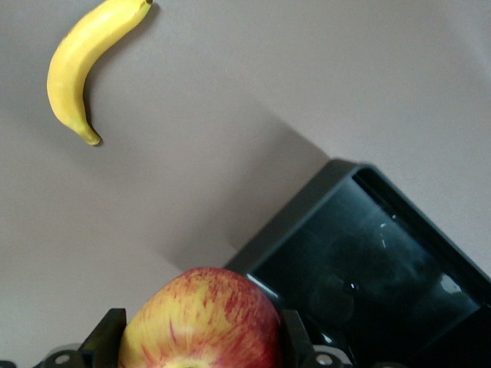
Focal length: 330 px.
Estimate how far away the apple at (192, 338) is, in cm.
13.5
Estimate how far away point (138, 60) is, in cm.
41.5
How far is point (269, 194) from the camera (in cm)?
45.3
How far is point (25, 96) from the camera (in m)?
0.431
